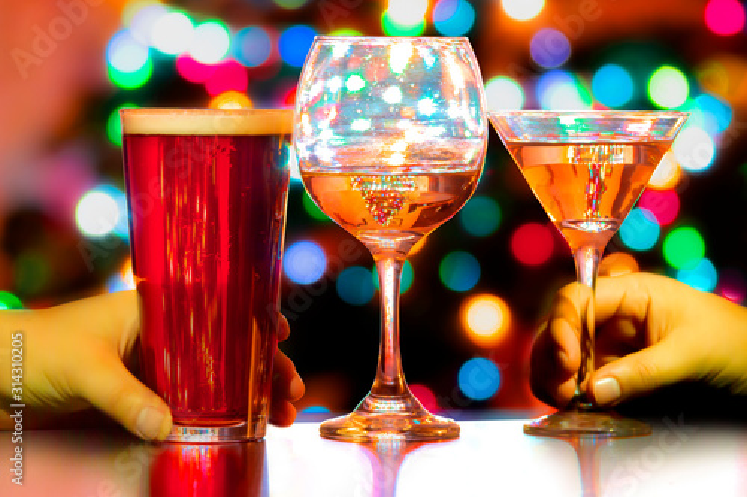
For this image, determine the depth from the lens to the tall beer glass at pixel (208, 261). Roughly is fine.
75 centimeters
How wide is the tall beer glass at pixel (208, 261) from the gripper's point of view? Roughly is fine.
7 centimeters
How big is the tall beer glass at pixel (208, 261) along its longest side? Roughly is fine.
15 centimeters
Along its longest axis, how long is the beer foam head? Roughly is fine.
8 centimeters
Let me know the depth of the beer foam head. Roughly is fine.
75 centimeters
